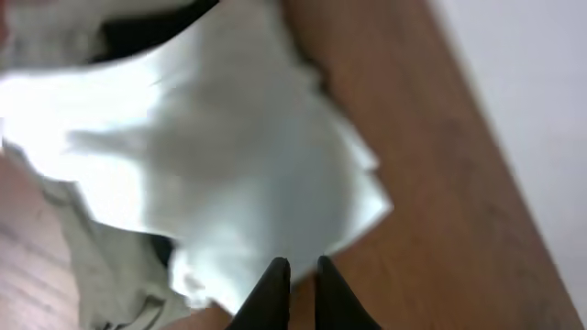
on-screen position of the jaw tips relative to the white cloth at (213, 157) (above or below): below
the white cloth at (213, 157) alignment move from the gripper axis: 3.2in left; 1.9in down
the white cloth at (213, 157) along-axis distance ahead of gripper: 7.6in
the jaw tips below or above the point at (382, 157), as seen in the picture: below
